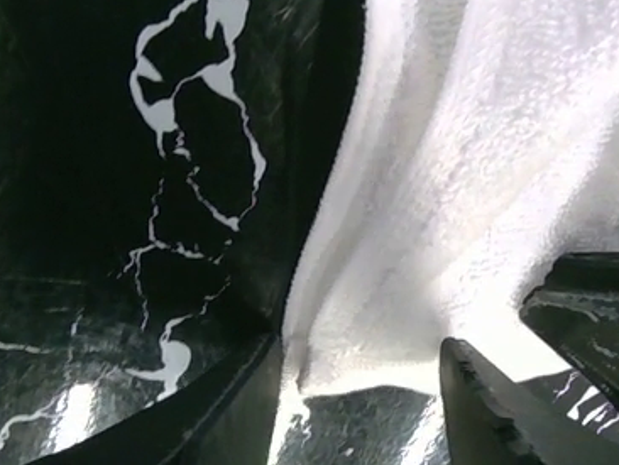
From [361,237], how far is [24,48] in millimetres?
70

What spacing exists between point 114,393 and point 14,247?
40mm

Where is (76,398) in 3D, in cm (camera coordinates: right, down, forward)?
(-4.9, 3.5, 14.1)

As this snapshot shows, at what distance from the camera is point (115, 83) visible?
0.11 m

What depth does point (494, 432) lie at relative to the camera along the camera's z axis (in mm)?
89

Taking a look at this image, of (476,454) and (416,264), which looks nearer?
(476,454)

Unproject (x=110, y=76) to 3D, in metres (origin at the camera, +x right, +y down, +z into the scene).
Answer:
(-0.032, -0.025, 0.113)

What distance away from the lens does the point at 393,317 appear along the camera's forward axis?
0.15 m

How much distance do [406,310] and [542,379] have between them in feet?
0.24

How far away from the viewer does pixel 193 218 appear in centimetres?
13.0

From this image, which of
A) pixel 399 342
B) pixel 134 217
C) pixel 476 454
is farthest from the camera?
pixel 399 342

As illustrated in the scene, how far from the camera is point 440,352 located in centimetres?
15.8

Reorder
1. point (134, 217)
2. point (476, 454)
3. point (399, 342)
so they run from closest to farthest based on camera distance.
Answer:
point (476, 454) < point (134, 217) < point (399, 342)

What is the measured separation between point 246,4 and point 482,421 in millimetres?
78

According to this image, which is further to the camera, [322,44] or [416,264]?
[416,264]

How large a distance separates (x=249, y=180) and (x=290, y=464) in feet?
0.28

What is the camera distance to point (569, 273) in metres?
0.16

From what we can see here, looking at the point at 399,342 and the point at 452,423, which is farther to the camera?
the point at 399,342

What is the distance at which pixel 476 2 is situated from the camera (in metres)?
0.12

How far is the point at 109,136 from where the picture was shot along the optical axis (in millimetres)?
117

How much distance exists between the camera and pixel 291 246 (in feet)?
0.46

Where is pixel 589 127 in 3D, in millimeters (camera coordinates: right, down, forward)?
(61, -23, 141)

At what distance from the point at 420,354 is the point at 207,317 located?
2.08 inches
